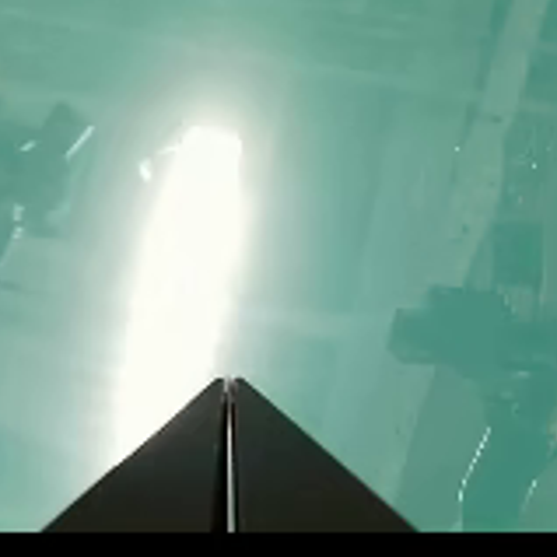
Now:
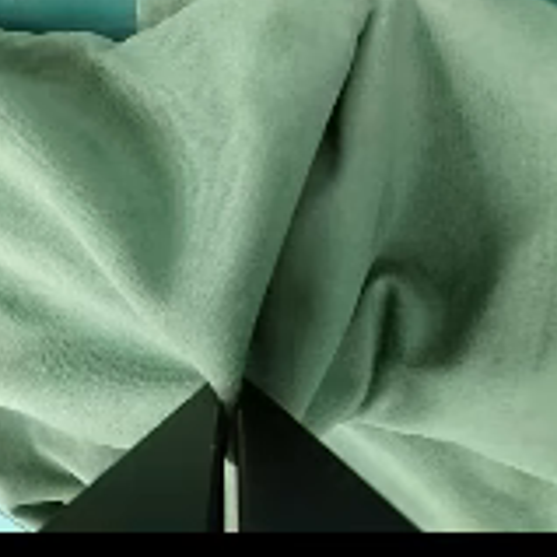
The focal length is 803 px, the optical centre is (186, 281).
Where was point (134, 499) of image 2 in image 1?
on the gripper
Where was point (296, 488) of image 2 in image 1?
on the gripper
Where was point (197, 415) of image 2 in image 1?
on the gripper
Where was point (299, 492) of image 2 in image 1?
on the gripper
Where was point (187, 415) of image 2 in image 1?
on the gripper
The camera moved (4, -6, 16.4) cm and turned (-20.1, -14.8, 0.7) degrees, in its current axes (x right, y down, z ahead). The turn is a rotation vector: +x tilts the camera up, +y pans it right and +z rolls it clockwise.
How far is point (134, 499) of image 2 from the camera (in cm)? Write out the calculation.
Match in image 1: it moves with the camera, so can't triangulate
Depth ≈ 11.1 cm
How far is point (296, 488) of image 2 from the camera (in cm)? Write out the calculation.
Match in image 1: it moves with the camera, so can't triangulate
Depth ≈ 11.6 cm
